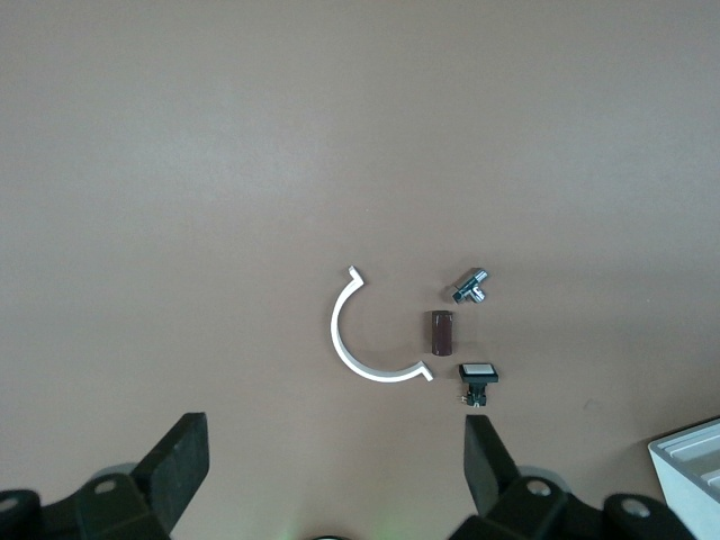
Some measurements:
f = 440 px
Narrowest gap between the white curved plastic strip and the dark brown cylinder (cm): 2.1
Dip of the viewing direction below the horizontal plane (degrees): 81
